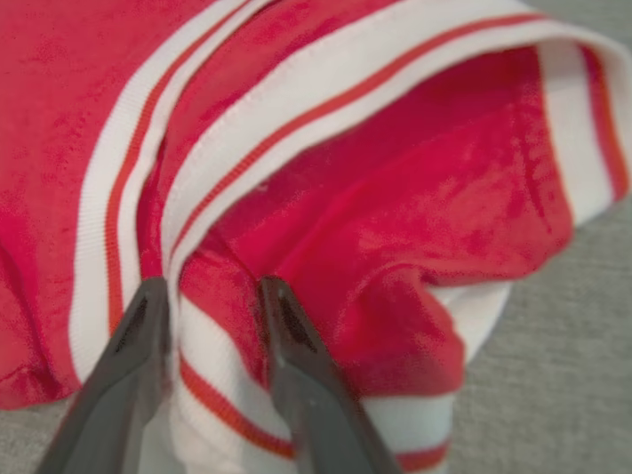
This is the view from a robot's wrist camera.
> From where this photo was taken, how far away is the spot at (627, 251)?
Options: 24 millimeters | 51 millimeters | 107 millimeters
107 millimeters
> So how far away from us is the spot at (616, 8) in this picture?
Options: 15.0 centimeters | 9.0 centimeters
15.0 centimeters
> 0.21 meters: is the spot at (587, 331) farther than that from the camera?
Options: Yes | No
No
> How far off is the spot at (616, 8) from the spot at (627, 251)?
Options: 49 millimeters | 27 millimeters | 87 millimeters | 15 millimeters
87 millimeters
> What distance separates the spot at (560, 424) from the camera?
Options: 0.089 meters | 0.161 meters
0.089 meters
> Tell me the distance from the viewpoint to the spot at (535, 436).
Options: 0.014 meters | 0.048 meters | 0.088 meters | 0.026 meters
0.088 meters
